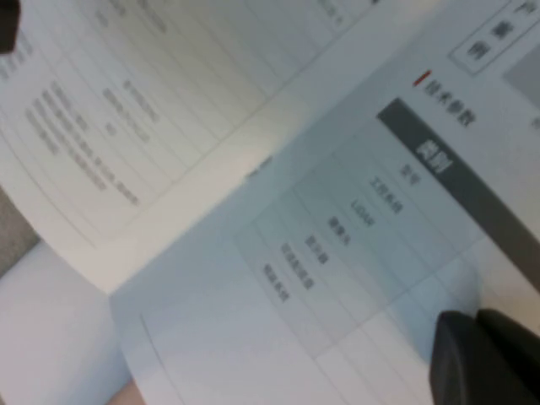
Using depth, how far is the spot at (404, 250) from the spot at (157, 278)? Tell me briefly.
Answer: 7.9 cm or so.
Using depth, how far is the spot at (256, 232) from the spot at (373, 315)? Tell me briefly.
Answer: 4.2 cm or so.
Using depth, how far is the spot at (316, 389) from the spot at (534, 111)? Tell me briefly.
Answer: 8.8 cm or so.
